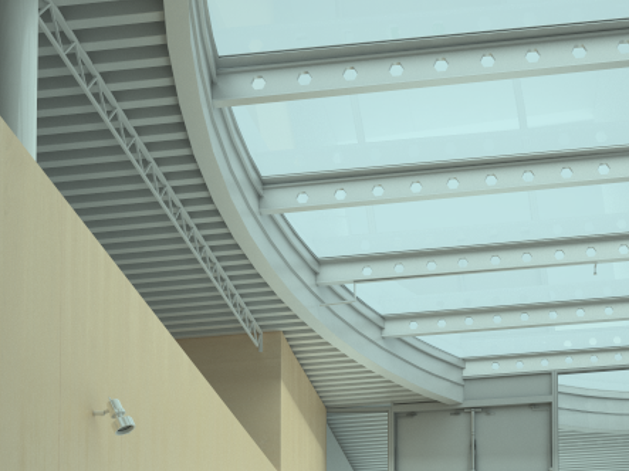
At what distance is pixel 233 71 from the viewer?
903cm

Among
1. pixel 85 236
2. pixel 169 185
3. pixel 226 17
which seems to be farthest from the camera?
pixel 169 185

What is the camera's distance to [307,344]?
1295cm

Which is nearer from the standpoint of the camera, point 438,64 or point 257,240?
point 438,64

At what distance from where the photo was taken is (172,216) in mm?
9501

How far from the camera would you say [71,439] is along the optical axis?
20.8 feet

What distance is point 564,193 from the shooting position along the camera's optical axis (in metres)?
11.0

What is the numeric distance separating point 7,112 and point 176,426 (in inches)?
97.1

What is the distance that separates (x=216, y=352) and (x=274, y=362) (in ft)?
1.92

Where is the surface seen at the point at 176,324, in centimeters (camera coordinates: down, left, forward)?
(83, 132, 1228)

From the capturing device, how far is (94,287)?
22.9 feet

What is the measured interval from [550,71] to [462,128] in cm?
128

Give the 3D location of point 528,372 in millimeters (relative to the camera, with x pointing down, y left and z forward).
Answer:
(1506, -2555, 14943)

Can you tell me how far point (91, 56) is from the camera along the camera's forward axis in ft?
26.3

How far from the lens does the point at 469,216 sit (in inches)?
446

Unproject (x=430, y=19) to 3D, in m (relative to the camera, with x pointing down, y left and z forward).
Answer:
(-1.28, -0.76, 8.61)

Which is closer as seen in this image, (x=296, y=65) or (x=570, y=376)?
(x=296, y=65)

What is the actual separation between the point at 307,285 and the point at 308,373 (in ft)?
7.22

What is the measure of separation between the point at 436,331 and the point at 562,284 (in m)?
1.47

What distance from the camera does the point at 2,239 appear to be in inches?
229

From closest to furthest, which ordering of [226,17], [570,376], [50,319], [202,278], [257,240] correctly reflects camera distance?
[50,319] → [226,17] → [257,240] → [202,278] → [570,376]

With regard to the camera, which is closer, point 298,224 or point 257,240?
point 257,240

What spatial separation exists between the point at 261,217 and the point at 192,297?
132 cm
